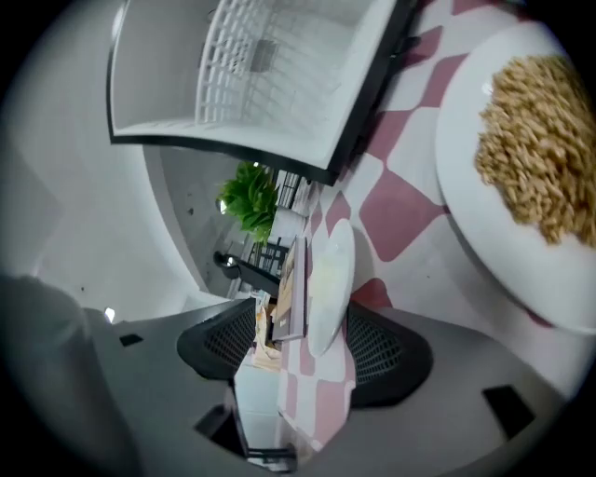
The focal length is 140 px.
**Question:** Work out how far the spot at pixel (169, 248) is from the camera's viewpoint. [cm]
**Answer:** 171.2 centimetres

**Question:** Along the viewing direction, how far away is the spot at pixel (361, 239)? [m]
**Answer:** 0.151 metres

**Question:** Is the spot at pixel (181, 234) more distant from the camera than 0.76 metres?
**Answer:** yes

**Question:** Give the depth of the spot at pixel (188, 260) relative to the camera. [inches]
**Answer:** 81.3 inches

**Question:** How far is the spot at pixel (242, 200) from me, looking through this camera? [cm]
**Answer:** 36.0 centimetres

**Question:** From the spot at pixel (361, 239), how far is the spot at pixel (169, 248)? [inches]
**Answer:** 101.2 inches

